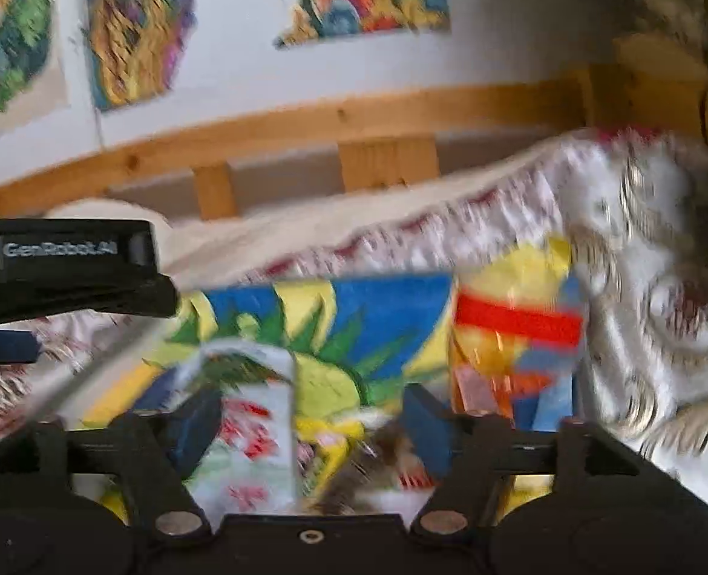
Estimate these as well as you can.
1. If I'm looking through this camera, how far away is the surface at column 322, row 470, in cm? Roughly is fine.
approx. 20 cm
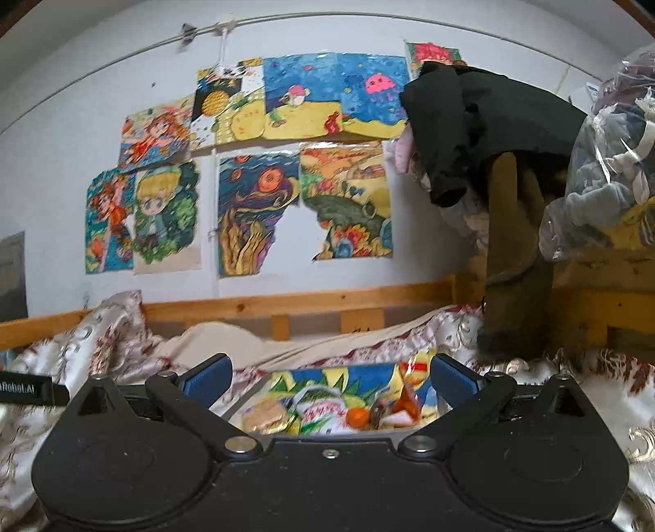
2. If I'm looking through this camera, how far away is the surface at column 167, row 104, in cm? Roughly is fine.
approx. 85 cm
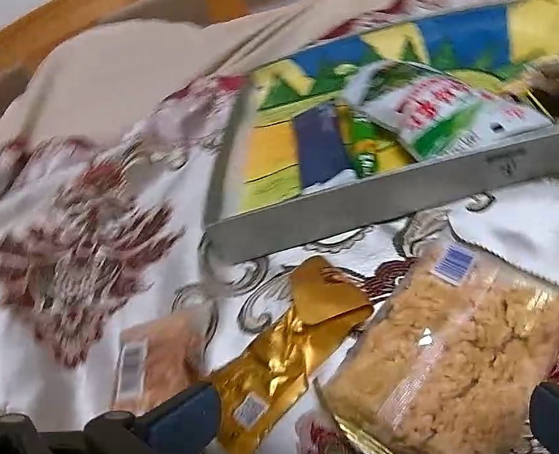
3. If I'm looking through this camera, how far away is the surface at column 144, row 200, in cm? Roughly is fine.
approx. 40 cm
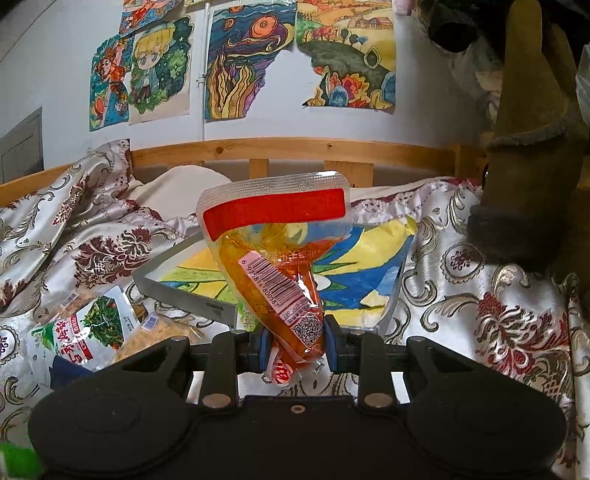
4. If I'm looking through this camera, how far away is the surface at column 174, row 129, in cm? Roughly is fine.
approx. 72 cm
